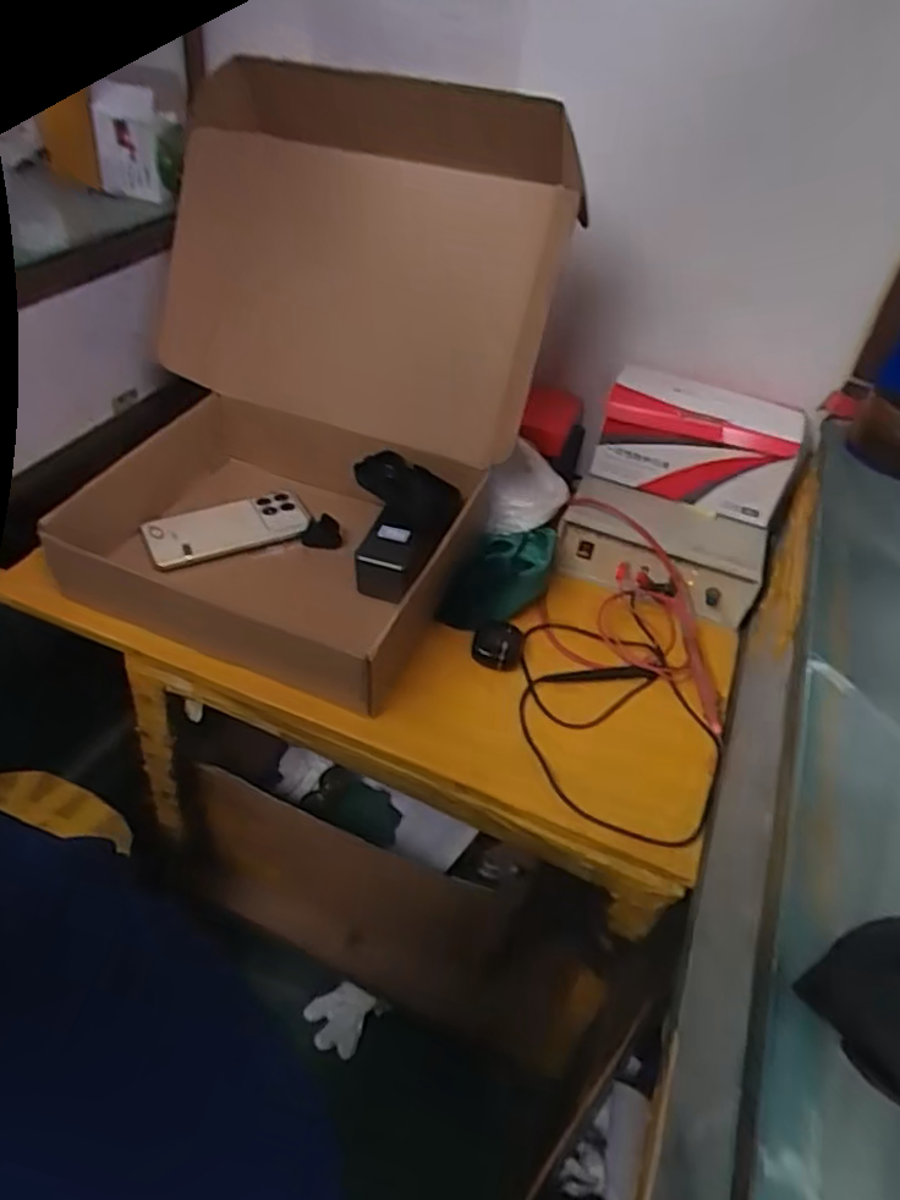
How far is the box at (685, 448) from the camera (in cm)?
79.2
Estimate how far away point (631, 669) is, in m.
0.634
